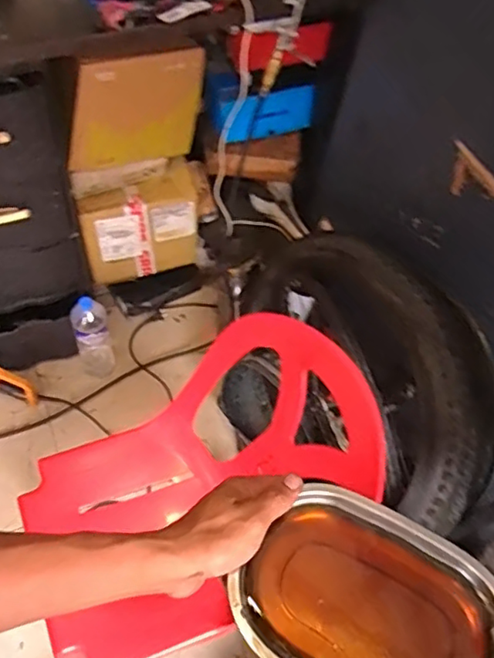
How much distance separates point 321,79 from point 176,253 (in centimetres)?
52.2

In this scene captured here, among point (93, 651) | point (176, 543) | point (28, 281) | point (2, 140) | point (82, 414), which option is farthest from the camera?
point (82, 414)

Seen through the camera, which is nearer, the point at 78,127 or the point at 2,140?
the point at 2,140

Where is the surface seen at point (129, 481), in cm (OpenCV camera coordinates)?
(-21.8, 28.3, 107.0)

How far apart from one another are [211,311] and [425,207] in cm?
68.5

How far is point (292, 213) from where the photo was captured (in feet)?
5.11

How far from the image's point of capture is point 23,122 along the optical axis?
1048 mm

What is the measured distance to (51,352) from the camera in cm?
152.6

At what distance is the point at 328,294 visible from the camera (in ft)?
4.43

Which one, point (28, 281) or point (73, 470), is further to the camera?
point (28, 281)

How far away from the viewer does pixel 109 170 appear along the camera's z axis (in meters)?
1.32

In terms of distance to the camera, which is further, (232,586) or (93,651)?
(93,651)

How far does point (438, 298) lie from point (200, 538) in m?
0.82

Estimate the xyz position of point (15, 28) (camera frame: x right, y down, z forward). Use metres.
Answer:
(-0.431, -0.554, 1.111)

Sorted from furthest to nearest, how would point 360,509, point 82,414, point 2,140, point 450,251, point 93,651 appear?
1. point 82,414
2. point 450,251
3. point 2,140
4. point 93,651
5. point 360,509

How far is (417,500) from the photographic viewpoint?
3.372 feet

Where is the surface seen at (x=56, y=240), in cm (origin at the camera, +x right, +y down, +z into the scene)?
(-42.1, -19.5, 130.3)

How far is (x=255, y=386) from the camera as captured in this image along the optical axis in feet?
5.03

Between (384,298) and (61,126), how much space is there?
27.13 inches

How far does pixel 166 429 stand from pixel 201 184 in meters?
0.68

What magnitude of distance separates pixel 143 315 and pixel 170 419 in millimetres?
674

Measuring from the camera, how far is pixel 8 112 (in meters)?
1.02

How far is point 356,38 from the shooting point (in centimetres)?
123.6
